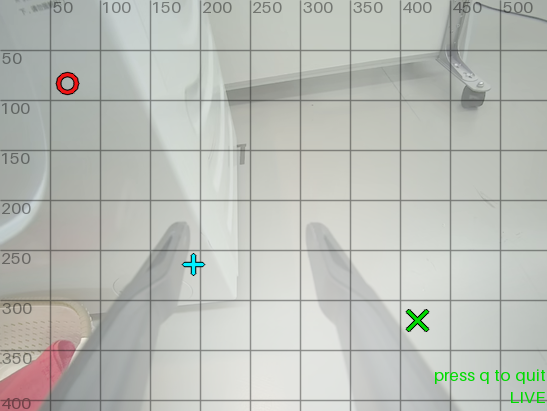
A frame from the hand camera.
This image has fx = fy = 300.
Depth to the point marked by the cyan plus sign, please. roughly 0.352 m
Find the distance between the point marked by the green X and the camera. roughly 0.422 m
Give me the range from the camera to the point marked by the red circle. roughly 0.190 m
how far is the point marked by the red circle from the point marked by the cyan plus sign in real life roughly 0.227 m
